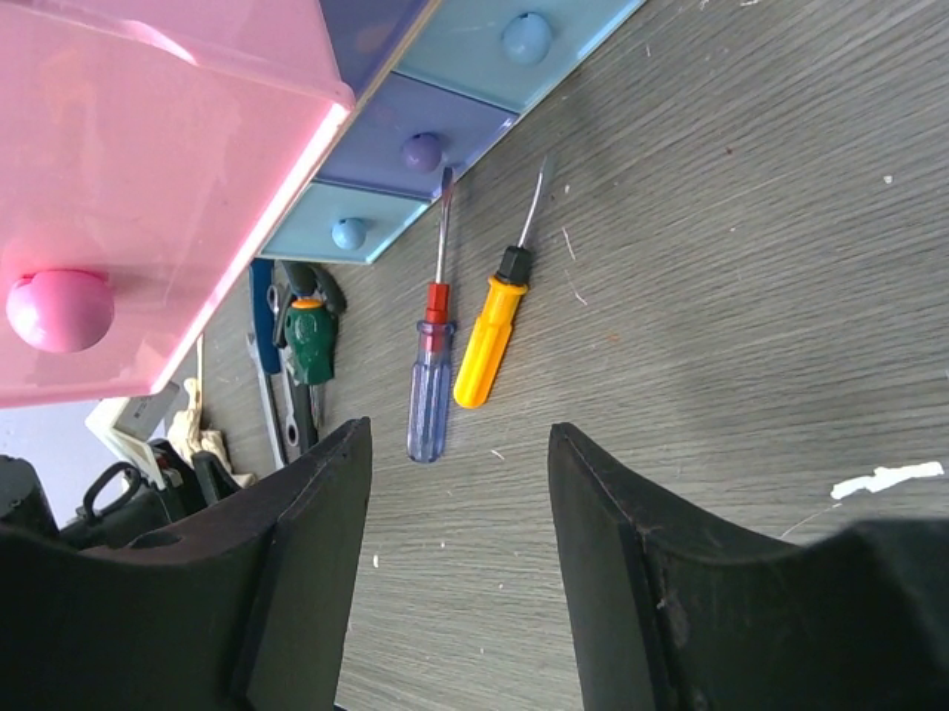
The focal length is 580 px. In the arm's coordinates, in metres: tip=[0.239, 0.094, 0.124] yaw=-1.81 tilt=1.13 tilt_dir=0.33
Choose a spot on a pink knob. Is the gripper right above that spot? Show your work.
Pink knob: at (61, 311)
Going straight down, the gripper lands at: (686, 405)
Offset right in the picture ≈ -0.029 m
Offset up in the picture ≈ 0.029 m
Picture right, in the arm's axes = (cos(yaw), sin(yaw)) = (cos(-1.81), sin(-1.81)) = (-0.237, -0.972)
Picture up, in the arm's axes = (-sin(yaw), cos(yaw)) = (0.972, -0.237)
Move = offset right * picture right + offset up * picture up = -0.029 * (-0.237, -0.972) + 0.029 * (0.972, -0.237) = (0.035, 0.021) m
Goal = tip + move = (0.239, 0.094) + (0.035, 0.021) = (0.274, 0.115) m
Distance to move = sqrt(0.035^2 + 0.021^2) = 0.041 m
Lined up (within 0.02 m)? 0.041 >= 0.02, so no
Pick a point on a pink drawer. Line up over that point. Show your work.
Pink drawer: at (166, 126)
Going straight down, the gripper lands at: (686, 405)
Offset right in the picture ≈ 0.013 m, ignoring height (the point only appears left of the landing spot because of the viewpoint)
Offset up in the picture ≈ 0.056 m
Picture right, in the arm's axes = (cos(yaw), sin(yaw)) = (cos(-1.81), sin(-1.81)) = (-0.237, -0.972)
Picture up, in the arm's axes = (-sin(yaw), cos(yaw)) = (0.972, -0.237)
Move = offset right * picture right + offset up * picture up = 0.013 * (-0.237, -0.972) + 0.056 * (0.972, -0.237) = (0.051, -0.026) m
Goal = tip + move = (0.239, 0.094) + (0.051, -0.026) = (0.290, 0.068) m
Distance to move = sqrt(0.051^2 + (-0.026)^2) = 0.057 m
Lined up to begin with (within 0.02 m)? 0.057 >= 0.02, so no
